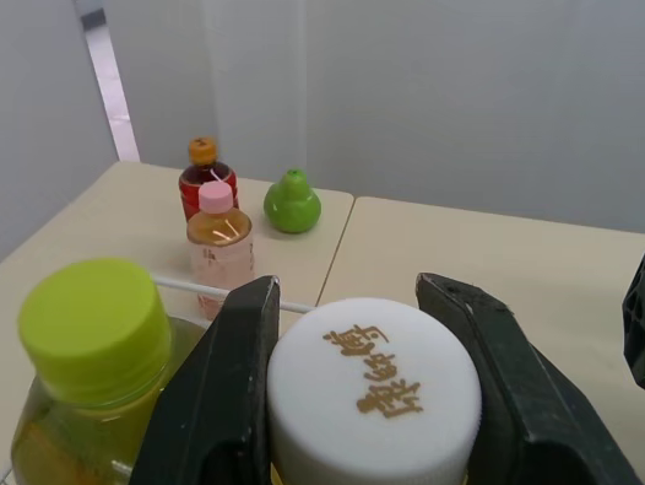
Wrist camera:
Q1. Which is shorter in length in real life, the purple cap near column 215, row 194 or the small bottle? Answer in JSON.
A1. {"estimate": "purple cap"}

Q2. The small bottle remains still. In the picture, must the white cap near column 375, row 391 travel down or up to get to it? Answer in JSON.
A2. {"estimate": "up"}

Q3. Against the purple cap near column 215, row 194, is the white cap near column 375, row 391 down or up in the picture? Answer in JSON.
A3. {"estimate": "down"}

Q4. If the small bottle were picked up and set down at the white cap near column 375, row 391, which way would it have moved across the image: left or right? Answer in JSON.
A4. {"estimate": "right"}

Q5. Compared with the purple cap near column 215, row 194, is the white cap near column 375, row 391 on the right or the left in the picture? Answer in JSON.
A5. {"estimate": "right"}

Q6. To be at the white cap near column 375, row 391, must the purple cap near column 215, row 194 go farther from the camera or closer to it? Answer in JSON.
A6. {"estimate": "closer"}

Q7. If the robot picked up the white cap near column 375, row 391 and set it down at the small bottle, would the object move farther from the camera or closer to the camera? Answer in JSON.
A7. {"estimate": "farther"}

